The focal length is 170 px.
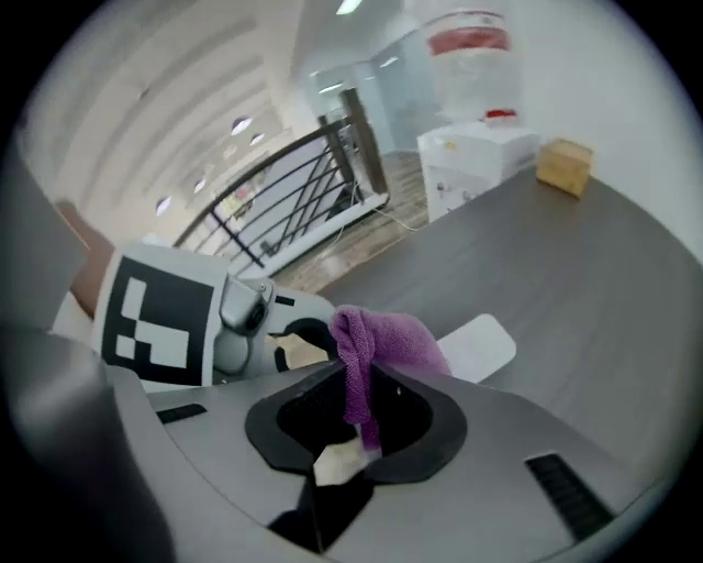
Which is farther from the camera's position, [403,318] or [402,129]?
[402,129]

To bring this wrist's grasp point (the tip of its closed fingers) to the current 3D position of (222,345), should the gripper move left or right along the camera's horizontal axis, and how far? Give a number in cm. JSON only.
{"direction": "left", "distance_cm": 7.1}

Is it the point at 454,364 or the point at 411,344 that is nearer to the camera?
the point at 411,344

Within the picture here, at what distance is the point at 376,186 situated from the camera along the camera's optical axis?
1.764 meters

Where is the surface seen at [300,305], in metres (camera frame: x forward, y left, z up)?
(0.126, 0.046, -0.021)

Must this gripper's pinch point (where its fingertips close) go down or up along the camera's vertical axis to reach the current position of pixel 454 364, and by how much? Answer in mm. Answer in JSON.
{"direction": "down", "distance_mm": 26}

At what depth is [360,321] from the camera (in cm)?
11.0

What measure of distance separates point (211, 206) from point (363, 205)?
1.604 metres

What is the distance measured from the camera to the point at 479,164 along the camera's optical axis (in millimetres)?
302

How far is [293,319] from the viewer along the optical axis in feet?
0.389

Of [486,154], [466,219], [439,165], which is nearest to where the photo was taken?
[466,219]

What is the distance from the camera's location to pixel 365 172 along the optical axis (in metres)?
1.729

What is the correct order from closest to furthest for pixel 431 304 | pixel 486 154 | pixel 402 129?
pixel 431 304
pixel 486 154
pixel 402 129

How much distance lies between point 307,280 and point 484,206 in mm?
1565

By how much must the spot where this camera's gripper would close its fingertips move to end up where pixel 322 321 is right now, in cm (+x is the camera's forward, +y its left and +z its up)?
(2.5, 2.3, 1.8)

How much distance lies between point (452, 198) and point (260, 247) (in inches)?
90.56

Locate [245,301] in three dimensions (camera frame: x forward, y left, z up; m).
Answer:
(0.080, 0.062, -0.012)

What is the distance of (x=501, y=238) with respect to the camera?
18.9 cm

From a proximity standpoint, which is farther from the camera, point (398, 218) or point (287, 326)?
point (398, 218)

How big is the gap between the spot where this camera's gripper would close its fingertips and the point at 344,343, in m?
0.010

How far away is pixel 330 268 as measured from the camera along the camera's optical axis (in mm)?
1577

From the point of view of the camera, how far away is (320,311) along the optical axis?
133 mm

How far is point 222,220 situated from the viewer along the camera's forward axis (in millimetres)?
1498

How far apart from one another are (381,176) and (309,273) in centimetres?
134.5

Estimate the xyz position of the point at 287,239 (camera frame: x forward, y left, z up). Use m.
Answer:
(2.078, 0.955, 0.533)

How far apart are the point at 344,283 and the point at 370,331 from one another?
146 millimetres

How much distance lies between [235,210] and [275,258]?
76.6 cm
